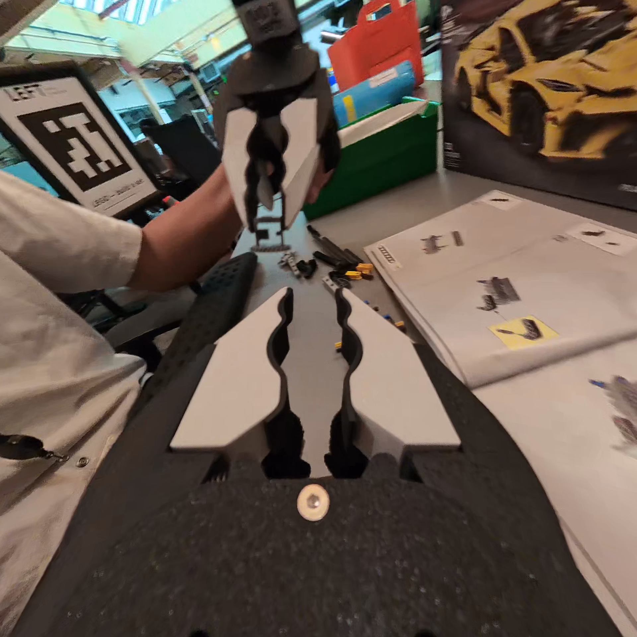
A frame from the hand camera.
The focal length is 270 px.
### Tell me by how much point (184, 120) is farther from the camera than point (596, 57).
1.138 m

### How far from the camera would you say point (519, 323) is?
0.207 m

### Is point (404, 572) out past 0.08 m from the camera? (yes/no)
no

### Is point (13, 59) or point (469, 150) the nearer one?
point (469, 150)

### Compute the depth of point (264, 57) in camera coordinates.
0.209 m

